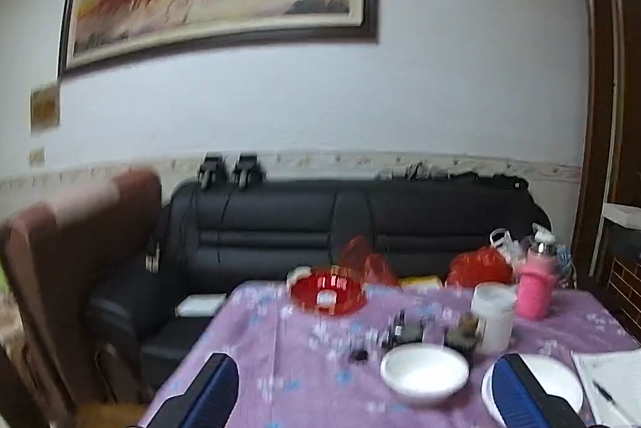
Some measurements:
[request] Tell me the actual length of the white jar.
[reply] 133 mm
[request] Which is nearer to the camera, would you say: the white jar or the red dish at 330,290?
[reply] the white jar
